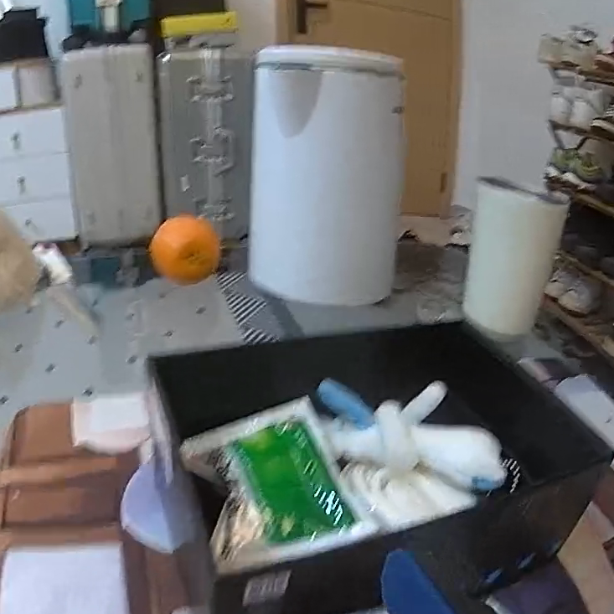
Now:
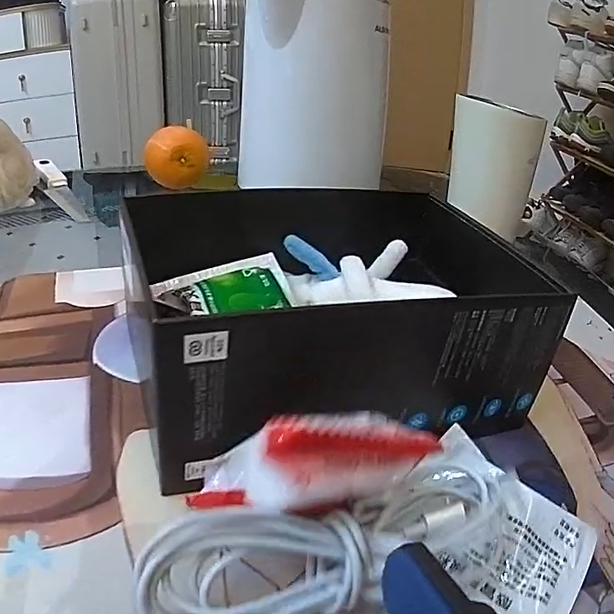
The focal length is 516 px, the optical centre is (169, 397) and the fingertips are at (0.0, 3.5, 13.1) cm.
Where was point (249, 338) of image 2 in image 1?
[305, 575]
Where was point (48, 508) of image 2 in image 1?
out of view
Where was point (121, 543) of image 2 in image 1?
out of view
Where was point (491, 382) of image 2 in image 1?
[528, 542]
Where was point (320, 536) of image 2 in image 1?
out of view
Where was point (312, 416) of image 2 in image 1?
out of view
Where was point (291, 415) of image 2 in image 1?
out of view
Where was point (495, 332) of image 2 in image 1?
[537, 507]
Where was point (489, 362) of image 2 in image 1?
[528, 528]
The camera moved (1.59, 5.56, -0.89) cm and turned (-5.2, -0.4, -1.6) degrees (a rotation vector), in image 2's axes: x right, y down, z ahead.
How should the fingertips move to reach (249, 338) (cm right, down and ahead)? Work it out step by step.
Same point in image 1: (305, 575)
Lens distortion: large, but it mostly cancels out here
With the camera's turn undone = (305, 575) rotated by (5.2, 0.4, 1.6) degrees = (301, 528)
Parallax in y = 528 - 338 = 190 px
Pixels from centre = 528 - 397 = 131 px
Depth = (focal length · move down - pixels from centre · move ahead) / parallax = (516 · 5.56 - 131 · (-0.89)) / 190 = (2868.96 - (-116.59)) / 190 = 2985.55 / 190 = 15.7 cm
Right of the camera = (x - centre x) · depth / focal length = (249 - 169) · 15.7 / 516 = 2.4 cm
Down from the camera = (y - centre y) · depth / focal length = (338 - 397) · 15.7 / 516 = -1.8 cm
Offset = (right, down, depth) - fingertips = (2.4, -1.8, 15.7) - (0.0, 3.5, 13.1) = (2.4, -5.3, 2.6) cm
Between the fingers? no
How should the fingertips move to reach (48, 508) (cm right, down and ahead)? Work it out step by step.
Same point in image 1: out of view, so can't triangulate
Depth ≈ 18.4 cm
Right of the camera ≈ -4.5 cm
Down from the camera ≈ 4.1 cm
Offset = (right, down, depth) - fingertips = (-4.5, 4.1, 18.4) - (0.0, 3.5, 13.1) = (-4.5, 0.6, 5.3) cm
Between the fingers? no
